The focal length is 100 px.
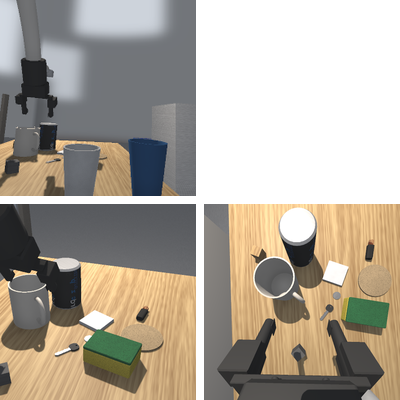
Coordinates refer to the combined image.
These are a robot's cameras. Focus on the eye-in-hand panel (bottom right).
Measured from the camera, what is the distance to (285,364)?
0.916 ft

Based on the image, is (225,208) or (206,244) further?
(225,208)

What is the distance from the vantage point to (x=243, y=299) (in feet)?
0.96

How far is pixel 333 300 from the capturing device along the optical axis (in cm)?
27.8

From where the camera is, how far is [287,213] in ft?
0.59

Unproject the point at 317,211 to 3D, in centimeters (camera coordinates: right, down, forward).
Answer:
(4.7, -27.3, 28.9)

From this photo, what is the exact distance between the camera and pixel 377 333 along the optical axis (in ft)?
0.88

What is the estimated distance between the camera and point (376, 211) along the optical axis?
28.0 cm

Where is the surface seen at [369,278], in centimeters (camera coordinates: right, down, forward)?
(19.2, -6.8, 27.1)

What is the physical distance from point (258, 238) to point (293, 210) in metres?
0.17

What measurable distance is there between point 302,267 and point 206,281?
429 mm

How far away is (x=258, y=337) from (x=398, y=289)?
0.37 metres

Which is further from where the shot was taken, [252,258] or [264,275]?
[252,258]

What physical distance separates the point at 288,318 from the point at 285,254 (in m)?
0.19

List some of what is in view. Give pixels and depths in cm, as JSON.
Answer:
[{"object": "key", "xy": [328, 310], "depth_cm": 27.4}, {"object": "sponge", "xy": [365, 312], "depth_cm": 23.4}, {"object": "mug", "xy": [276, 279], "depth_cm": 28.5}, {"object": "tile", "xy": [335, 273], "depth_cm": 27.3}, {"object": "can", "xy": [298, 235], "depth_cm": 17.7}, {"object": "coin", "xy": [336, 295], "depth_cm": 27.6}]

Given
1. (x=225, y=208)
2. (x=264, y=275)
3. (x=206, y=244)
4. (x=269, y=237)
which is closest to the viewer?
(x=264, y=275)

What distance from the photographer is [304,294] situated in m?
0.28

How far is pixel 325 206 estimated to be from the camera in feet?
0.95
